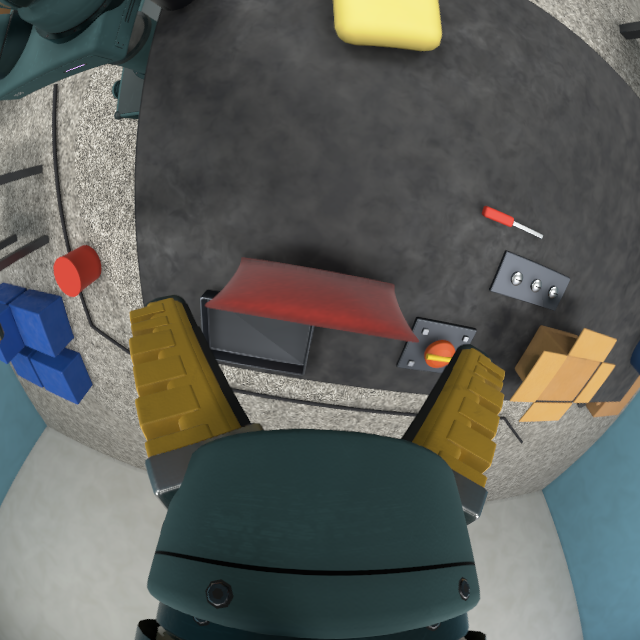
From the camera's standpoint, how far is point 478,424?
0.236ft

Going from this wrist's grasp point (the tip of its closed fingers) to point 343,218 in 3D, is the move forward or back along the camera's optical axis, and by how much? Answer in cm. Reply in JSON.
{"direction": "forward", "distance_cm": 32.8}

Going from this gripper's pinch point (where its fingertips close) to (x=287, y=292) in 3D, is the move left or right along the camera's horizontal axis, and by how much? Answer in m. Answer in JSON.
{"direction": "left", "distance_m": 0.044}

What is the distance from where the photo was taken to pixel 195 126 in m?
0.359

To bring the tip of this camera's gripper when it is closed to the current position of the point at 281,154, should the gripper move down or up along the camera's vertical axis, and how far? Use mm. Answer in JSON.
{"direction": "up", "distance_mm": 273}

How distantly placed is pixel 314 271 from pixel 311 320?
125 mm

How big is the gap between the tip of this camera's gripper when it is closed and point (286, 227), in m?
0.382

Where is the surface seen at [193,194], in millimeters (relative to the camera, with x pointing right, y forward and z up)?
(-218, 423, 216)

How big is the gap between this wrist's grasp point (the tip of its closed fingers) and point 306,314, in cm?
23.7

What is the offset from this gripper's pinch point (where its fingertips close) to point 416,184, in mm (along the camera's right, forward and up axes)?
(156, 290, 233)

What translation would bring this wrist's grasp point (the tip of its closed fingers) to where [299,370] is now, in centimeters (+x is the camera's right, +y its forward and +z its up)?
(-4.4, 47.5, -9.4)

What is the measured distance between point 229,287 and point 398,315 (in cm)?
24.0

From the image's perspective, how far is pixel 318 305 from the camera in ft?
1.194

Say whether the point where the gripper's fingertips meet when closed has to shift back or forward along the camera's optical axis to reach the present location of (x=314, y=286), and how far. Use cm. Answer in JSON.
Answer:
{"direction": "forward", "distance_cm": 27.7}

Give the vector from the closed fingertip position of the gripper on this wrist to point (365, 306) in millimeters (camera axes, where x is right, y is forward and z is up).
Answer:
(61, 264, 31)

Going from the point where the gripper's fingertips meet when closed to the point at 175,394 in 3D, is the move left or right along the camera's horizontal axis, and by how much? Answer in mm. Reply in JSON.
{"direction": "left", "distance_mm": 37}

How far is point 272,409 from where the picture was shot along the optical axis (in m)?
1.977

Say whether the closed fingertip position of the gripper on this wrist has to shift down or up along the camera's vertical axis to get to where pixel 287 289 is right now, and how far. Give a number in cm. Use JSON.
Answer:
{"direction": "up", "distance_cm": 5.4}

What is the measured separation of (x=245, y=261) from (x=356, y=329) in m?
0.234

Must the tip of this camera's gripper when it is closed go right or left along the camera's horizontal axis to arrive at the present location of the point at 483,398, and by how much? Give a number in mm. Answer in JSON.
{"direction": "right", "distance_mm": 54}
